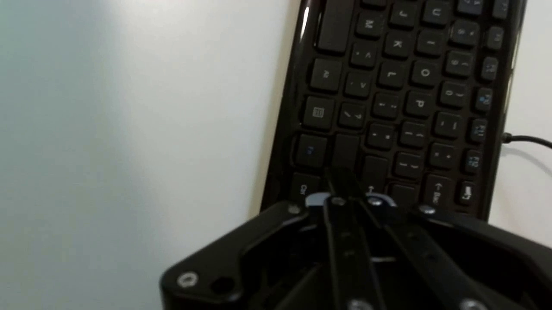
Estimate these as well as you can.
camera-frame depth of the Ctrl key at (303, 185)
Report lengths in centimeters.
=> About 19.2 centimeters.
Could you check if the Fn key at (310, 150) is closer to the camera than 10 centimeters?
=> No.
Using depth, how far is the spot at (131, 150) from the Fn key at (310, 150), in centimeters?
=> About 11.4 centimeters.
